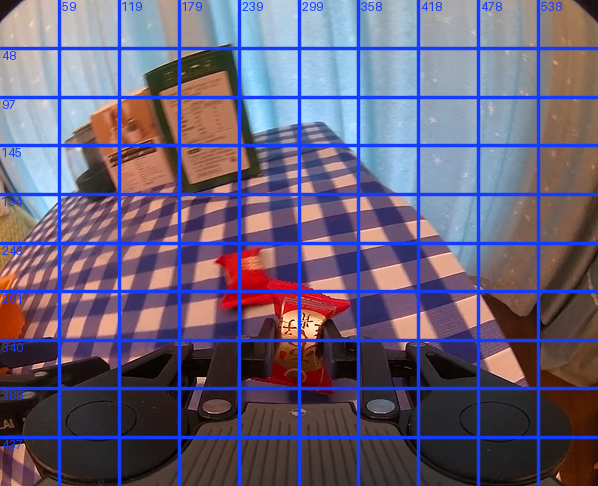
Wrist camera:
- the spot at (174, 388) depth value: 2.6 in
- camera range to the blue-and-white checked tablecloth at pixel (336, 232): 11.4 in
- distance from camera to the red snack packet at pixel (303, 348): 5.0 in
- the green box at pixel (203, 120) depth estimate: 13.5 in
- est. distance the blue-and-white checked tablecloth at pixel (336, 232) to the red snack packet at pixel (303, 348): 7.1 in
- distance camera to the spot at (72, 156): 17.5 in
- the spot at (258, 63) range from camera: 22.0 in
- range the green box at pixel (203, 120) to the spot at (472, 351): 16.1 in
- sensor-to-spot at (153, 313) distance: 9.6 in
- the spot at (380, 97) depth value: 23.1 in
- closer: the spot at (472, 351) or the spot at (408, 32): the spot at (472, 351)
